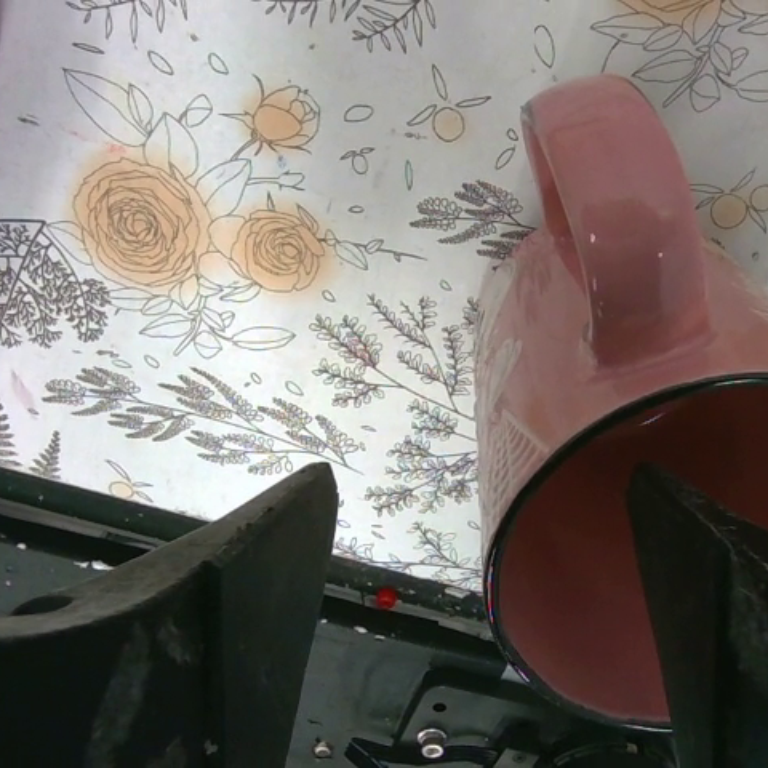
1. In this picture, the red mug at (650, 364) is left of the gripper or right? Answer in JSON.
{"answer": "right"}
